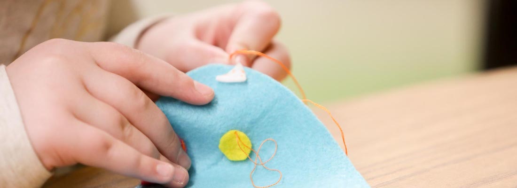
The z-distance from the camera to the white felt shape seen at (233,74) is eleven inches.
